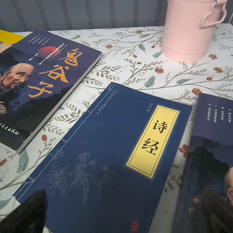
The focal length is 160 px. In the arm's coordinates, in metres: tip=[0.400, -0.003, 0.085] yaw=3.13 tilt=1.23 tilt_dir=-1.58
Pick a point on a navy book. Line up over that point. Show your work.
Navy book: at (108, 161)
Going straight down, the gripper lands at: (127, 223)
Error right in the image ≈ -0.022 m
Error up in the image ≈ 0.056 m
Image right, in the arm's axes = (cos(yaw), sin(yaw)) = (cos(3.13), sin(3.13)) = (-1.000, 0.012)
Image up, in the arm's axes = (-sin(yaw), cos(yaw)) = (-0.012, -1.000)
Move = error right × image right + error up × image up = -0.022 × (-1.000, 0.012) + 0.056 × (-0.012, -1.000) = (0.021, -0.056) m
New position = tip + move = (0.400, -0.003) + (0.021, -0.056) = (0.421, -0.059) m
Distance to move = √(0.021² + (-0.056)²) = 0.060 m
Already lined up (within 0.02 m)? 0.060 ≥ 0.02, so no
